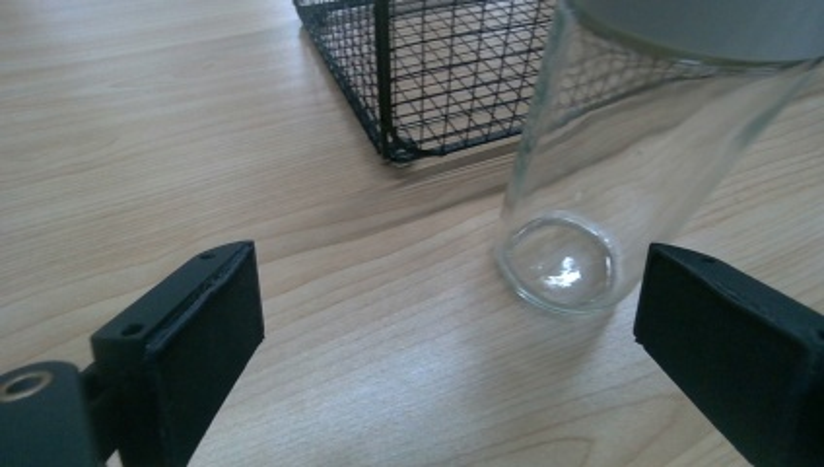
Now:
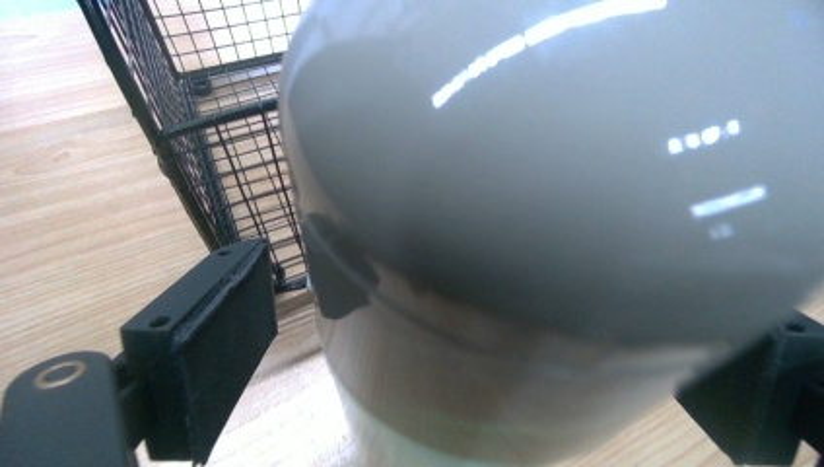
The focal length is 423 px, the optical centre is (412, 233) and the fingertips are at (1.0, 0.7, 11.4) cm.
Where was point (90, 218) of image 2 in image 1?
[239, 109]
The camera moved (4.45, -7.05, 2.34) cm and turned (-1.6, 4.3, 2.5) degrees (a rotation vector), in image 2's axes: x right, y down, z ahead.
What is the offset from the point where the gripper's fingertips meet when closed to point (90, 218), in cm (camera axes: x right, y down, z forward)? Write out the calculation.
Same point in image 1: (239, 109)
Lens distortion: small
With the camera's turn undone = (239, 109) rotated by (1.6, -4.3, -2.5) degrees = (193, 100)
Shift in y = 100 − 218 = -118 px
Pixels from centre = 100 − 233 = -133 px
Depth = (focal length × move down − pixels from centre × move ahead) / shift = (423 × (-7.05) − (-133) × 2.34) / (-118) = (-2982.15 − (-311.22)) / (-118) = -2670.93 / (-118) = 22.6 cm
Right of the camera ≈ -17.4 cm
Down from the camera ≈ -0.8 cm
Offset = (right, down, depth) − fingertips = (-17.4, -0.8, 22.6) − (1.0, 0.7, 11.4) = (-18.4, -1.5, 11.2) cm
Would closing now pinch that exact spot? no
